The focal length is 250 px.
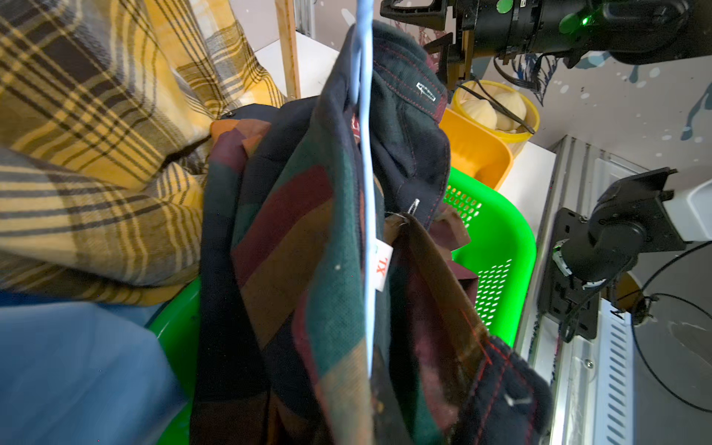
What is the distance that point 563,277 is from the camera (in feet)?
1.18

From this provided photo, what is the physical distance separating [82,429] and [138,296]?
125mm

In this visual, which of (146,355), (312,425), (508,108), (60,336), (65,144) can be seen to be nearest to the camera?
(312,425)

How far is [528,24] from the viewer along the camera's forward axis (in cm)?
24.5

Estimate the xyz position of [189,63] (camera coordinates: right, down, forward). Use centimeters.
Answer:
(-22.2, -19.5, 33.6)

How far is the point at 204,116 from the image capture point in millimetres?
314

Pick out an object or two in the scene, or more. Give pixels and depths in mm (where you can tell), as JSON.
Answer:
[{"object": "yellow bowl", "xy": [496, 112], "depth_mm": 477}, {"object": "pale blue wire hanger", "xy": [366, 192]}]

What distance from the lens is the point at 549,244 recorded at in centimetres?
40.2

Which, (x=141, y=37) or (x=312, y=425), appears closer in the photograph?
(x=312, y=425)

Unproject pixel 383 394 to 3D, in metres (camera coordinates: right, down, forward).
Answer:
(0.008, 0.046, 0.069)

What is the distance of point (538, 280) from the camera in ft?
1.21

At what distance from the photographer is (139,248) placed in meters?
0.15

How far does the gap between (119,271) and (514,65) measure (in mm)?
699

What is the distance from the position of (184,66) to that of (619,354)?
67.5 centimetres

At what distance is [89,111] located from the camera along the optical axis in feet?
0.56

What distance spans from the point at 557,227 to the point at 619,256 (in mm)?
119

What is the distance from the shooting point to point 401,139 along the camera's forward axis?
7.19 inches

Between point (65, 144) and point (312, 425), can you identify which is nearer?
point (312, 425)
